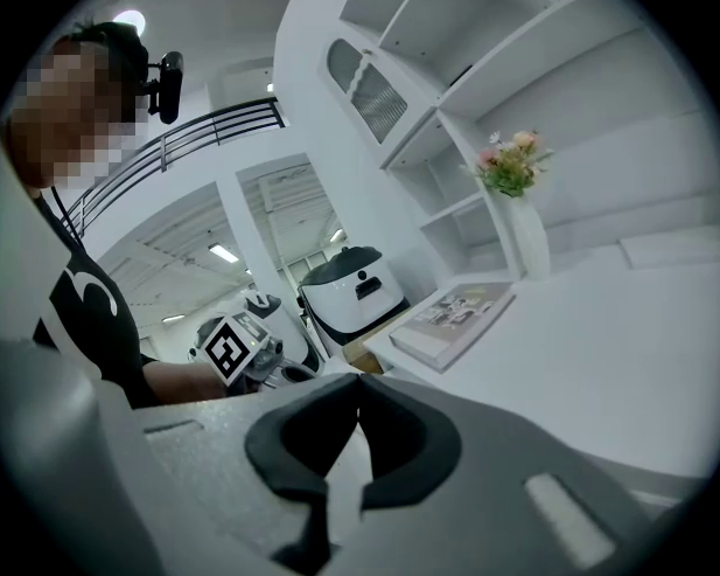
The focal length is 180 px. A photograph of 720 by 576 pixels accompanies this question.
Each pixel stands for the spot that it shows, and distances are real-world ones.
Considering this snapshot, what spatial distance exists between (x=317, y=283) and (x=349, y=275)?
18.8 centimetres

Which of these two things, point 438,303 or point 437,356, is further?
point 438,303

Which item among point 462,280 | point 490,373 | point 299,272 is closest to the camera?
point 490,373

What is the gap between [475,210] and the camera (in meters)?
0.610

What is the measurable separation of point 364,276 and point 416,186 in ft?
1.720

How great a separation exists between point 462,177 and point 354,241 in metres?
1.214

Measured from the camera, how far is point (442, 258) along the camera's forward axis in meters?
0.645

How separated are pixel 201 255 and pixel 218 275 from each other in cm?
121.5

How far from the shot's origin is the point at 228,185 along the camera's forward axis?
134.0 centimetres

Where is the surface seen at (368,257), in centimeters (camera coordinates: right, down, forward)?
(4.8, -17.8, 101.8)

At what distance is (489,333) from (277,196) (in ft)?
10.137

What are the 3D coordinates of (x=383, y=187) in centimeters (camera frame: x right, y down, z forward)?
(14.9, -63.9, 102.5)

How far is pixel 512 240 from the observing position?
364 millimetres

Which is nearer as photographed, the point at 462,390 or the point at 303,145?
the point at 462,390

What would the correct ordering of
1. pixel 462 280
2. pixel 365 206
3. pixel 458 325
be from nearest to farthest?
pixel 458 325 → pixel 462 280 → pixel 365 206

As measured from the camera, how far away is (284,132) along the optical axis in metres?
1.541

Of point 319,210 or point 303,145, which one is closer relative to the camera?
point 303,145

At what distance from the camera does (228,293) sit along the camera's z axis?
12.111ft

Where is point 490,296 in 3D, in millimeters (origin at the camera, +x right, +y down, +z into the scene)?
(290, 19, 340)

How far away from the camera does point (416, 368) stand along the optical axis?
31.4 cm

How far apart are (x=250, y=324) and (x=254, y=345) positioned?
0.050m

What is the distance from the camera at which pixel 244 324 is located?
0.700ft

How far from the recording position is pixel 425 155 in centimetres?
57.6
